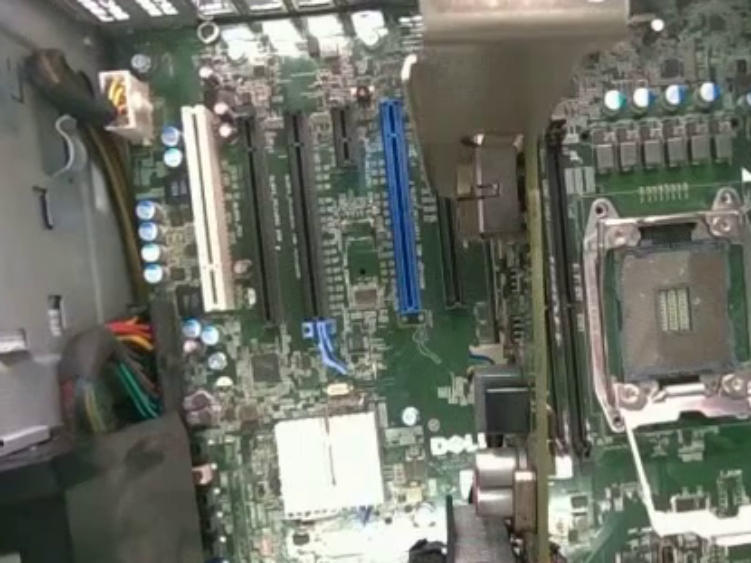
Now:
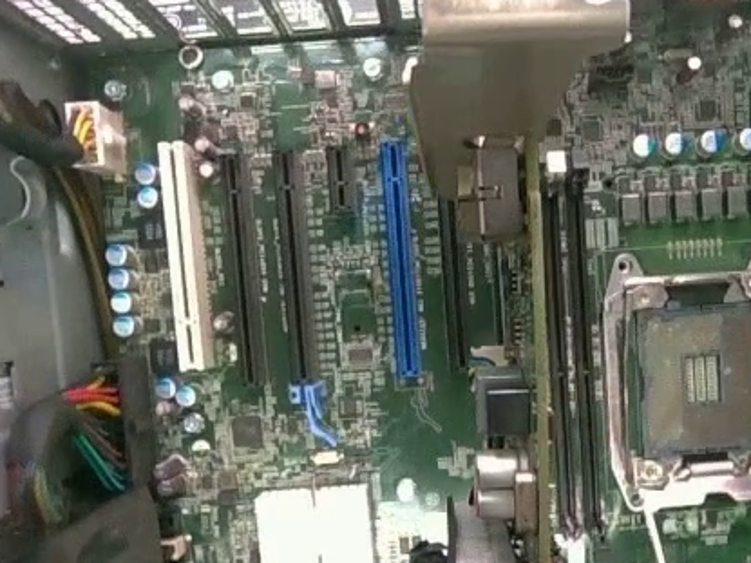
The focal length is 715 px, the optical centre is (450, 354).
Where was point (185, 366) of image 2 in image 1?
[209, 307]
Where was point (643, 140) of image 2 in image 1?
[614, 95]
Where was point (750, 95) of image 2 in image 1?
[709, 53]
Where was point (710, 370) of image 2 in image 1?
[681, 301]
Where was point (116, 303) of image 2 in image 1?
[146, 252]
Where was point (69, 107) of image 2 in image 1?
[103, 76]
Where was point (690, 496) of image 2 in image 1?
[666, 415]
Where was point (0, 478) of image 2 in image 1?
[55, 393]
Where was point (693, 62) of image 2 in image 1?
[657, 24]
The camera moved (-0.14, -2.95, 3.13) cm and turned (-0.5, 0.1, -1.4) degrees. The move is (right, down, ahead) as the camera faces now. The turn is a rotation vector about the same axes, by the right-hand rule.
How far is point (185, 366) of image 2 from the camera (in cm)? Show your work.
Same point in image 1: (209, 307)
Lens distortion: small
With the camera's turn undone = (209, 307) rotated by (0.5, -0.1, 1.4) degrees = (209, 295)
Disparity in y = 295 - 366 = -71 px
Pixels from centre = 295 - 354 = -59 px
Depth = (focal length * move down - pixels from centre * move ahead) / disparity = (715 * (-2.95) - (-59) * 3.13) / (-71) = (-2109.25 - (-184.67)) / (-71) = -1924.58 / (-71) = 27.1 cm
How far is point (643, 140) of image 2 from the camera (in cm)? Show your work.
Same point in image 1: (614, 95)
Lens distortion: small
With the camera's turn undone = (614, 95) rotated by (0.5, -0.1, 1.4) degrees = (620, 92)
Disparity in y = 92 - 140 = -48 px
Pixels from centre = 92 - 354 = -262 px
Depth = (focal length * move down - pixels from centre * move ahead) / disparity = (715 * (-2.95) - (-262) * 3.13) / (-48) = (-2109.25 - (-820.06)) / (-48) = -1289.19 / (-48) = 26.9 cm
